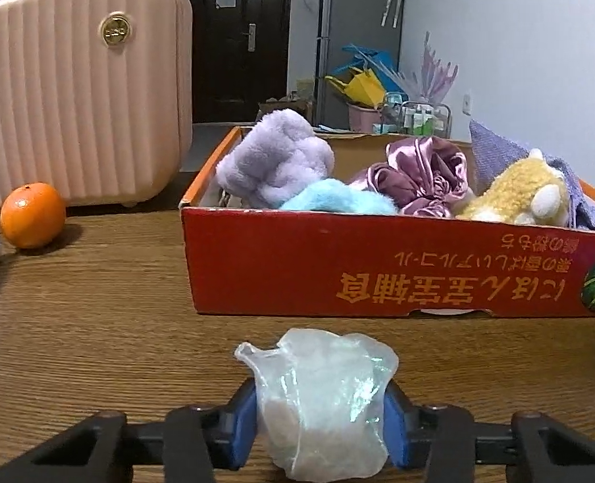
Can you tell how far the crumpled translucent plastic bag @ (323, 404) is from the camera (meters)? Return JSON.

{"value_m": 0.120}

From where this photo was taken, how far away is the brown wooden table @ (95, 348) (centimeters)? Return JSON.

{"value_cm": 21.9}

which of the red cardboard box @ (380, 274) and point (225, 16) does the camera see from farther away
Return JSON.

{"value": "point (225, 16)"}

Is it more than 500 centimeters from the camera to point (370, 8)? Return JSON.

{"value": false}

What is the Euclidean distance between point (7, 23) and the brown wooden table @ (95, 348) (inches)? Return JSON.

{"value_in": 12.6}

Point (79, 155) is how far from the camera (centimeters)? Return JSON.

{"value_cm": 35.9}

